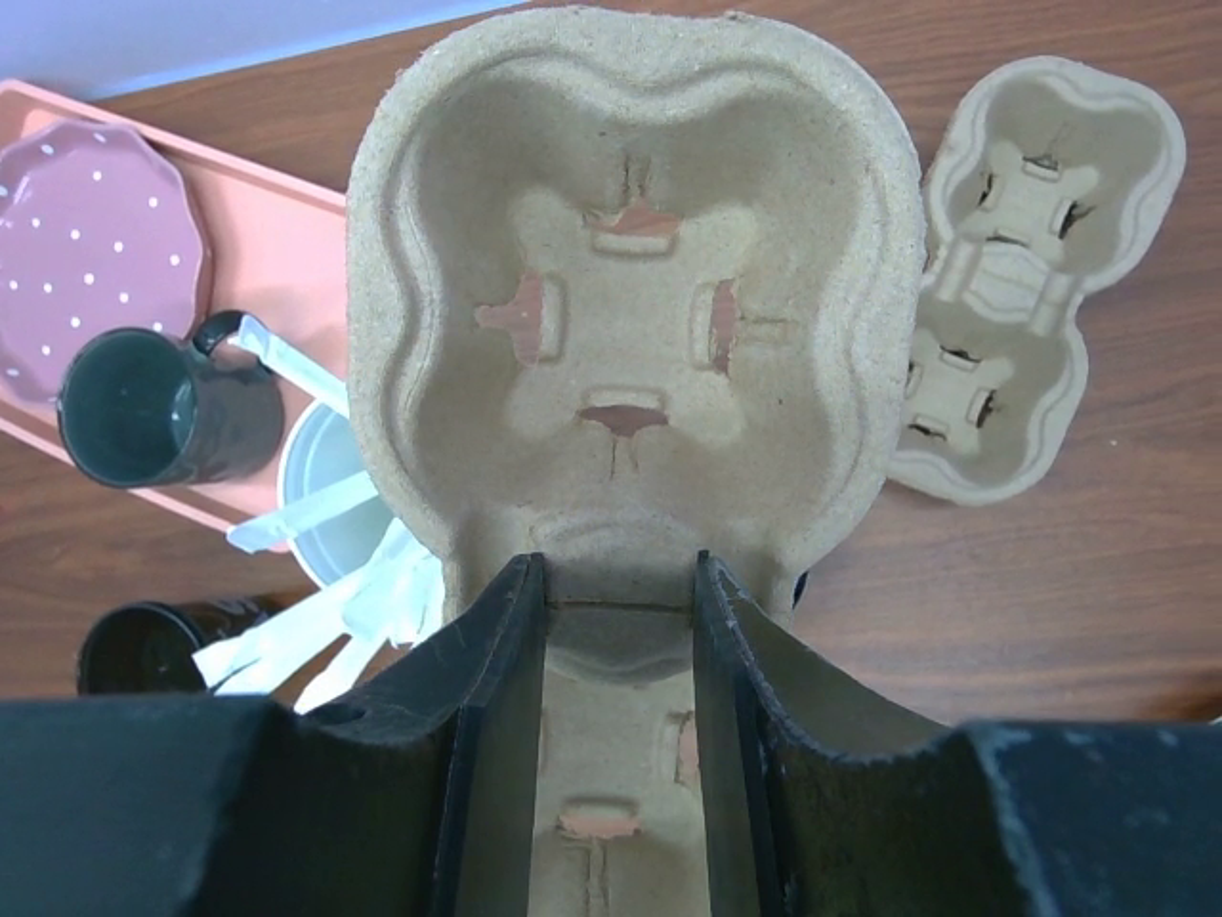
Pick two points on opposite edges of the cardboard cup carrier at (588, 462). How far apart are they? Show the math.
Physical span: about 9.8 cm
Endpoints: (365, 462), (886, 462)
Span in pixels = 886 - 365 = 521 px
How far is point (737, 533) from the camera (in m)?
0.15
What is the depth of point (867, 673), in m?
0.44
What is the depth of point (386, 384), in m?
0.14
